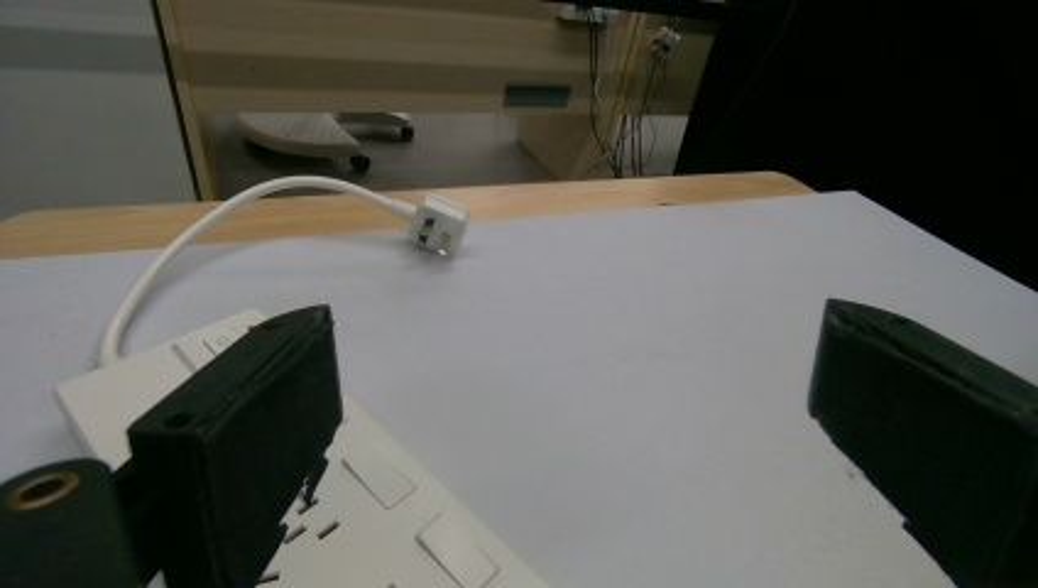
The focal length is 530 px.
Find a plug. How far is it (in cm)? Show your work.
Position in the image: (436, 219)
Endpoints: (428, 248), (448, 198)
Size in pixels = √((448 - 428)² + (248 - 198)²) = 54 px
Actual size ≈ 3.7 cm
Depth = focal length × actual size / size in pixels = 530 × 3.7 / 54 = 36.3 cm
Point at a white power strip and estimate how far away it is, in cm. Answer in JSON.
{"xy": [388, 532], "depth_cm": 19.0}
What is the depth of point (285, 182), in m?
0.342
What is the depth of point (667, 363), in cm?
32.4
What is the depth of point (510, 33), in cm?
138.6
